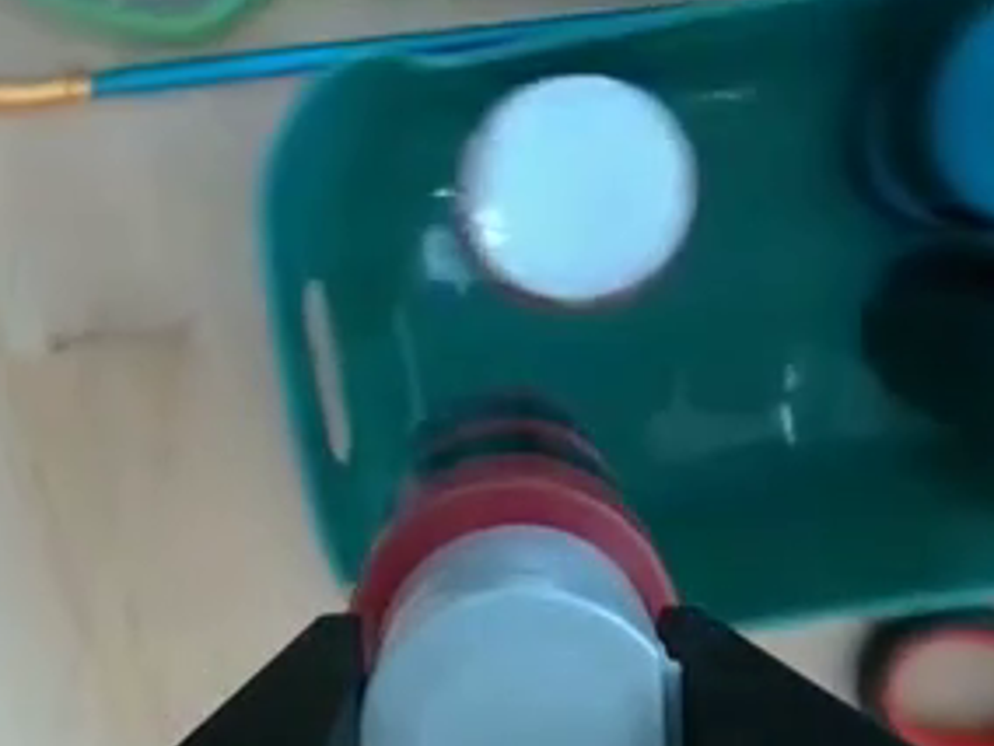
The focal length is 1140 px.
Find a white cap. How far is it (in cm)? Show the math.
Location: (579, 180)
Opposite edges: (460, 189), (694, 189)
Span in the image = 694 - 460 = 234 px
Actual span ≈ 2.9 cm
Distance = focal length · actual span / span in the image = 1140 · 2.9 / 234 = 14.1 cm
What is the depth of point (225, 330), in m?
0.249
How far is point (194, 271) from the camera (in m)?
0.247
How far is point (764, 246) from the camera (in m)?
0.231
